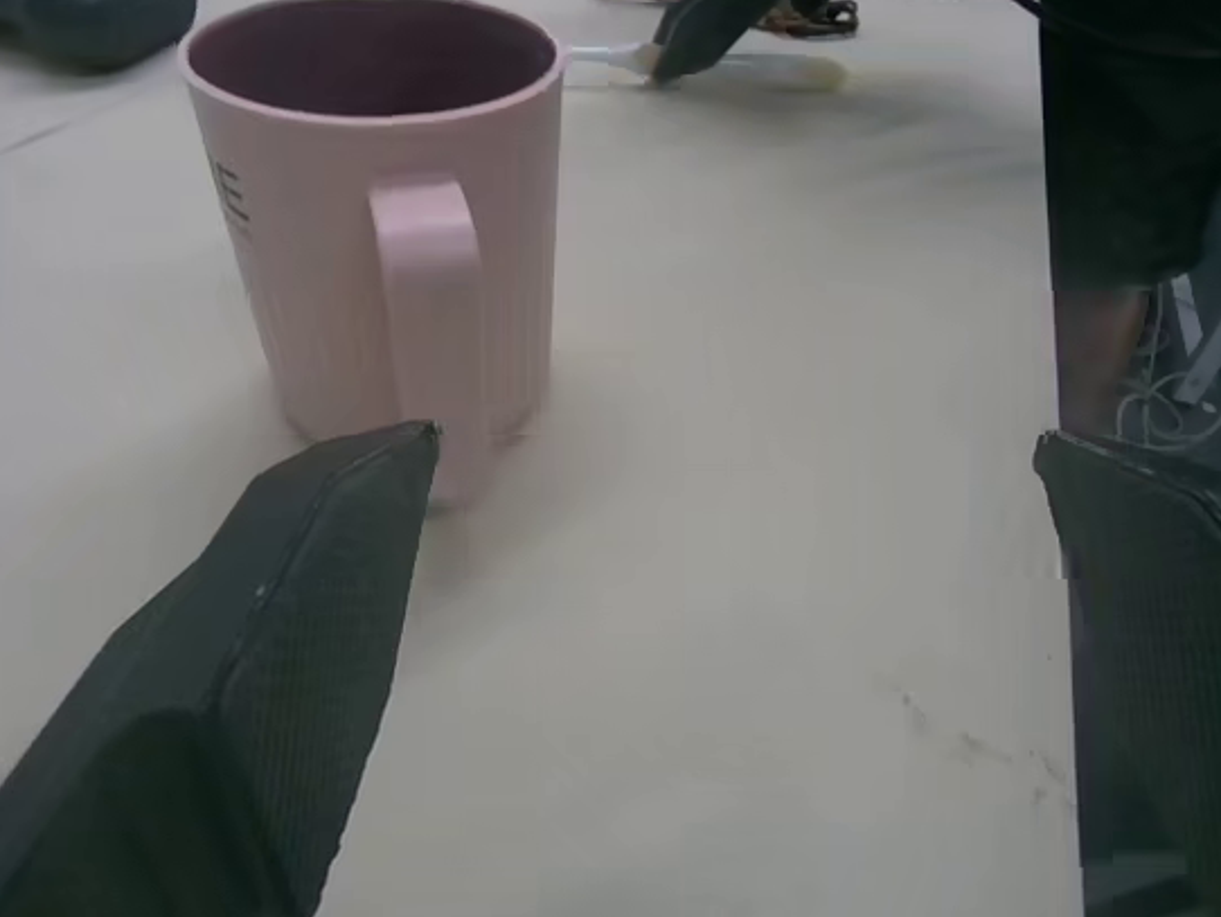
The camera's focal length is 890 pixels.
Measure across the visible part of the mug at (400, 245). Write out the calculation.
Actual size ≈ 6.6 cm
Opposite edges: (230, 238), (552, 253)
Size in pixels = √((552 - 230)² + (253 - 238)²) = 322 px
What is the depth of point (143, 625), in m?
0.06
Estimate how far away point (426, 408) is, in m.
0.17
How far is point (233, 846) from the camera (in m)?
0.06
